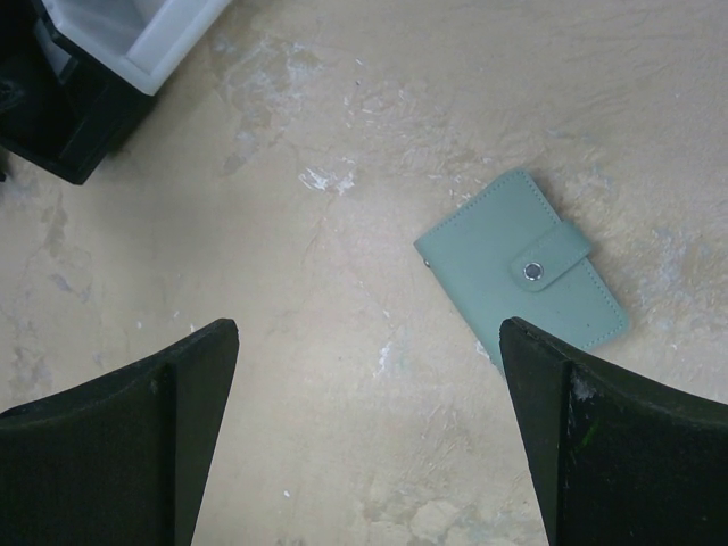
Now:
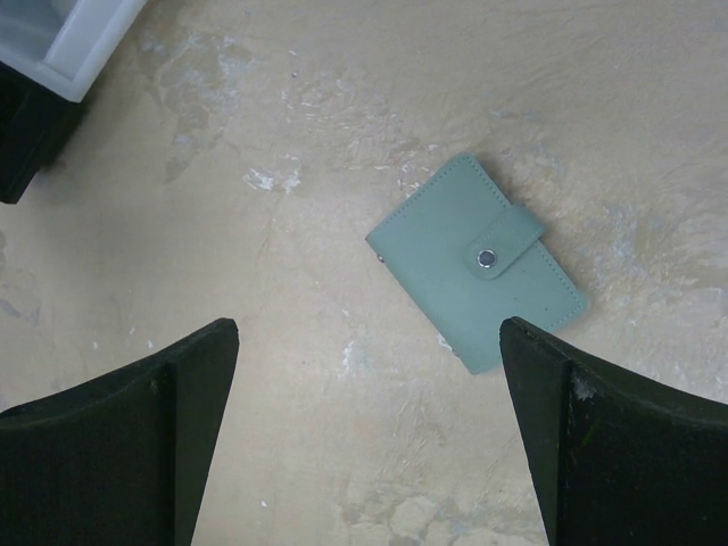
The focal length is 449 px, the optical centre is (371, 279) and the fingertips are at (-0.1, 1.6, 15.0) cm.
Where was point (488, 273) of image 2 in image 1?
[532, 285]
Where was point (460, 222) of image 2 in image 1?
[509, 234]
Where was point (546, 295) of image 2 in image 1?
[589, 311]
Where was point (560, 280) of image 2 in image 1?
[604, 298]
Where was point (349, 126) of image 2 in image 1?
[407, 135]
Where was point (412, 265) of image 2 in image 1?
[458, 272]
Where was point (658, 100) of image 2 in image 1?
[717, 130]
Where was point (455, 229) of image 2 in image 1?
[504, 240]
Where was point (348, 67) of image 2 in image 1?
[411, 79]
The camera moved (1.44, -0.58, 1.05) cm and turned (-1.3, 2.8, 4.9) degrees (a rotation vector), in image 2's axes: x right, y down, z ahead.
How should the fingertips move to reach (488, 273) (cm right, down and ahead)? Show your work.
In image 1: (532, 285)
Lens distortion: small, but the point shifts too little to triangulate reliably
Depth ≈ 24.0 cm
Right of the camera = (x - centre x) * depth / focal length = (488 - 371) * 24.0 / 449 = 6.3 cm
Down from the camera = (y - centre y) * depth / focal length = (273 - 279) * 24.0 / 449 = -0.3 cm
Offset = (right, down, depth) - fingertips = (6.3, -0.3, 24.0) - (-0.1, 1.6, 15.0) = (6.4, -1.9, 9.0) cm
Between the fingers? no
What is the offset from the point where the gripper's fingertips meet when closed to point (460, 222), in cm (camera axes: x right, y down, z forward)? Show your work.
In image 1: (509, 234)
Lens distortion: small
With the camera's turn undone = (509, 234) rotated by (1.3, -2.8, -4.9) degrees = (481, 214)
Disparity in x = 481 - 460 = 21 px
Pixels from centre = 481 - 371 = 110 px
Depth = (focal length * move right - pixels from centre * move ahead) / disparity = (449 * 1.44 - 110 * 1.05) / 21 = (646.56 - 115.5) / 21 = 531.06 / 21 = 25.3 cm
Right of the camera = (x - centre x) * depth / focal length = (460 - 371) * 25.3 / 449 = 5.0 cm
Down from the camera = (y - centre y) * depth / focal length = (222 - 279) * 25.3 / 449 = -3.2 cm
Offset = (right, down, depth) - fingertips = (5.0, -3.2, 25.3) - (-0.1, 1.6, 15.0) = (5.1, -4.8, 10.3) cm
Between the fingers? no
